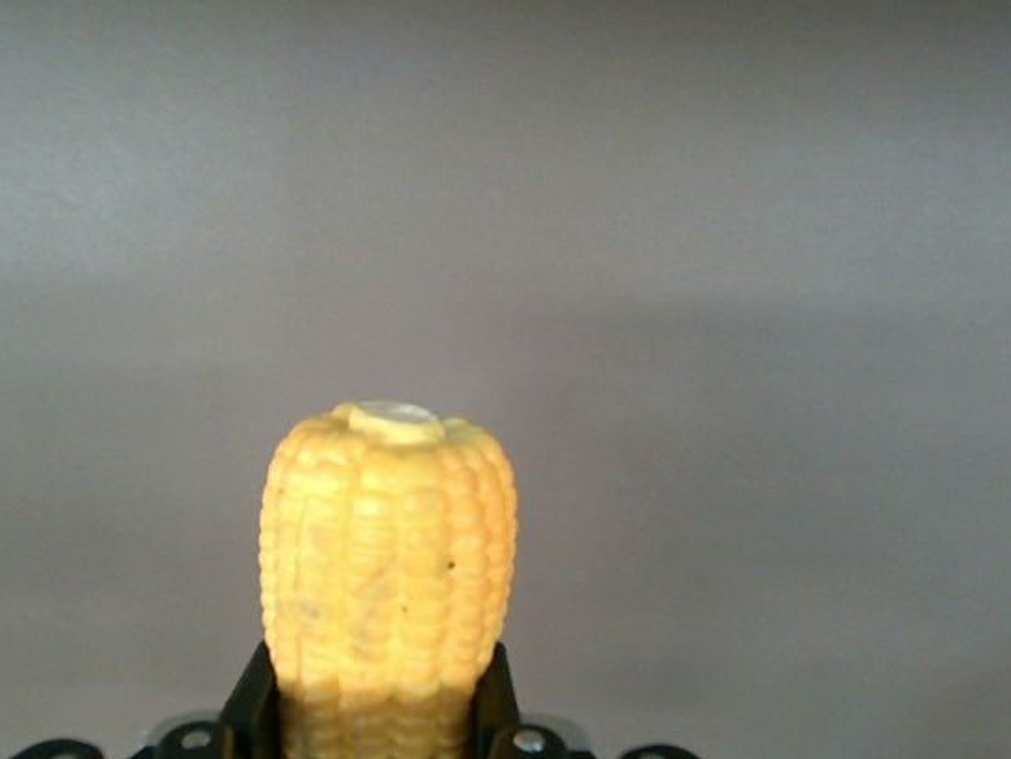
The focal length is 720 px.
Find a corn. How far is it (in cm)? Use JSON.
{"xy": [387, 522], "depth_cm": 11.9}
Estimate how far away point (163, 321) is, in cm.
32.2
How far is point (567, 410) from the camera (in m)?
0.329
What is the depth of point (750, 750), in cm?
37.3
